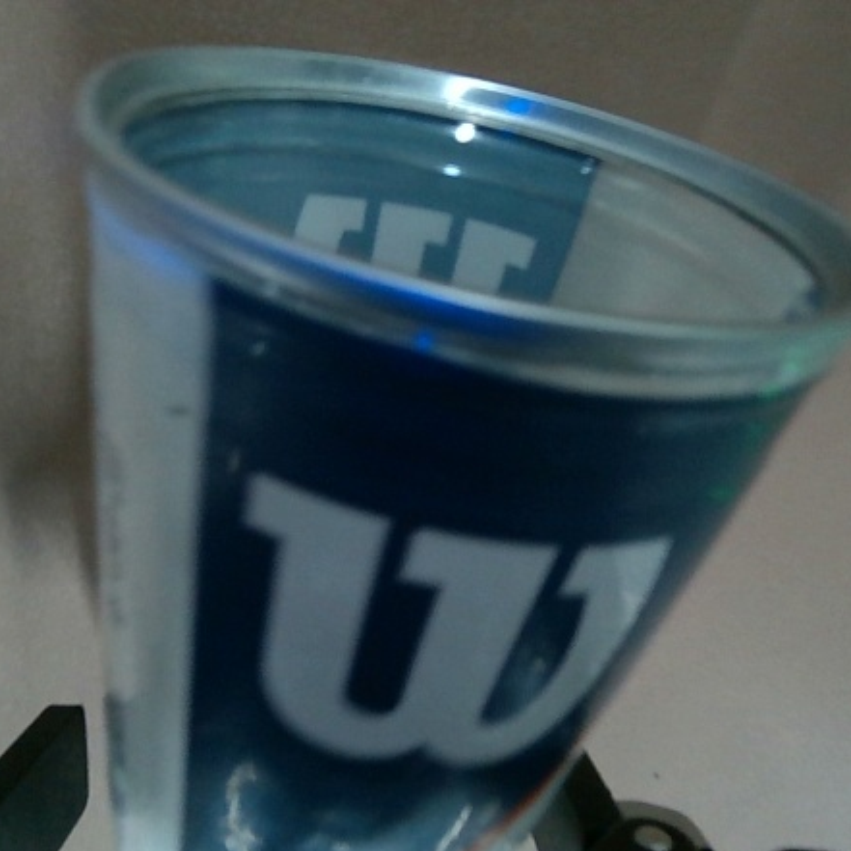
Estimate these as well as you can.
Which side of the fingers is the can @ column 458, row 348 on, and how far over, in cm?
2.4 right

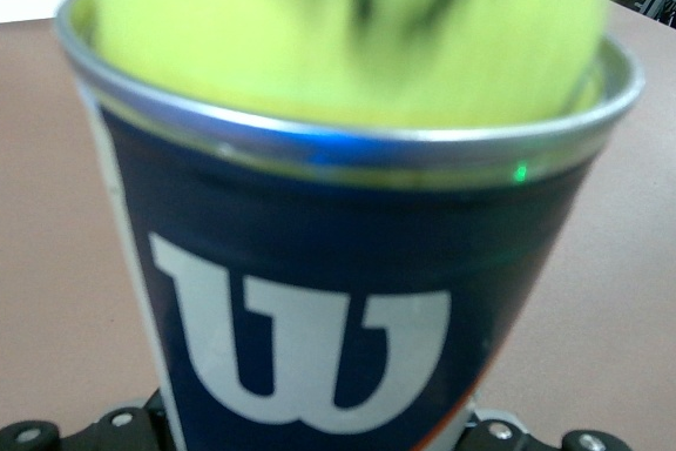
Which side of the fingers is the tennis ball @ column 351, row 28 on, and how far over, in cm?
1.2 right

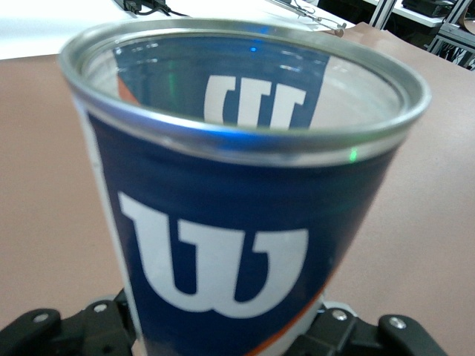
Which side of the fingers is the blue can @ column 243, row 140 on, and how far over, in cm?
1.1 right

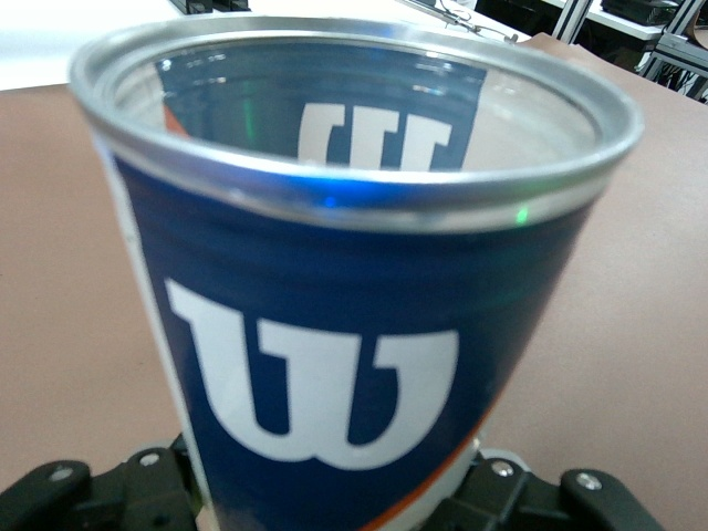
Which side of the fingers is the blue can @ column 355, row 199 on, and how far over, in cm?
1.0 right

